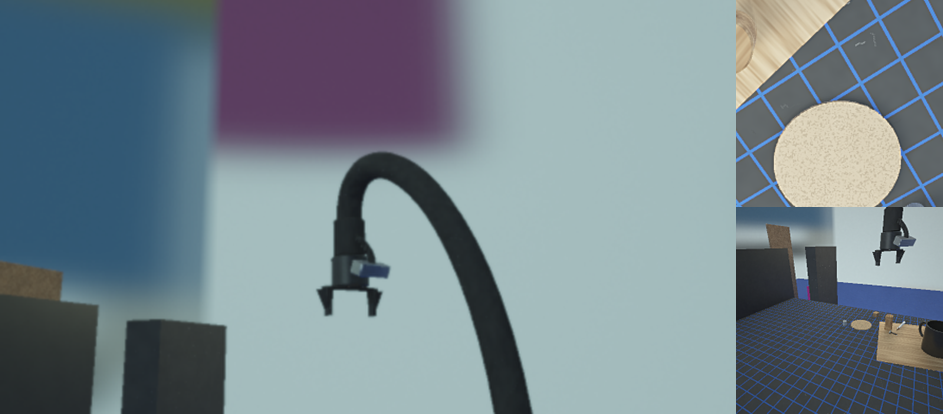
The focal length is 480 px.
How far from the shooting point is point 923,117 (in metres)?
0.36

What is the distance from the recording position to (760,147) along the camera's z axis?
1.151ft

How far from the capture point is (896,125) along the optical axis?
360 mm

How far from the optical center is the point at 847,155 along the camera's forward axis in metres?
0.36
